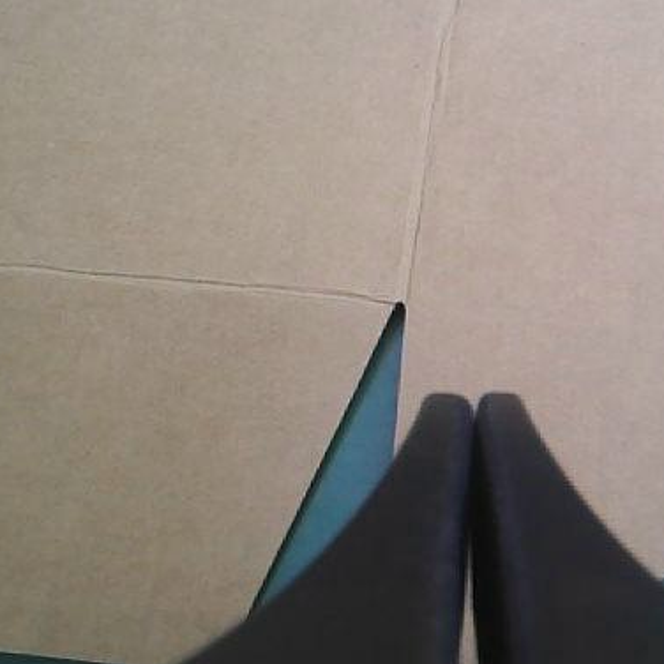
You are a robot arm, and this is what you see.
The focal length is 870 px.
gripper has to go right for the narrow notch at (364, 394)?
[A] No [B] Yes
[A] No
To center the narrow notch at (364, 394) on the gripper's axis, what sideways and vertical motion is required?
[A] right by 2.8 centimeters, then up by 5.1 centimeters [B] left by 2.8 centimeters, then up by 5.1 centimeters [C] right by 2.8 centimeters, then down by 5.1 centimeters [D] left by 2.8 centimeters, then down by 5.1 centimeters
[D] left by 2.8 centimeters, then down by 5.1 centimeters
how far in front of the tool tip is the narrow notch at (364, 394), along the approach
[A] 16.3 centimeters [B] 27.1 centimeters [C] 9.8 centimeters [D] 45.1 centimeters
[C] 9.8 centimeters
